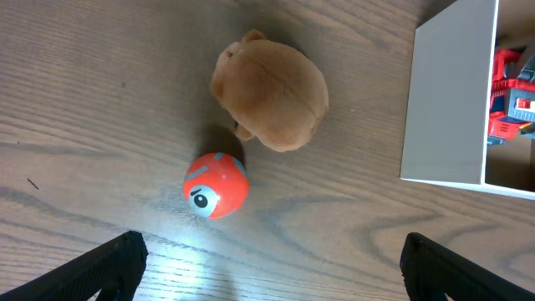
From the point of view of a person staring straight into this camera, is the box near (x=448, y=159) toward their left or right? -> left
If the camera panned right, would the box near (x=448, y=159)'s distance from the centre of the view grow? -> no
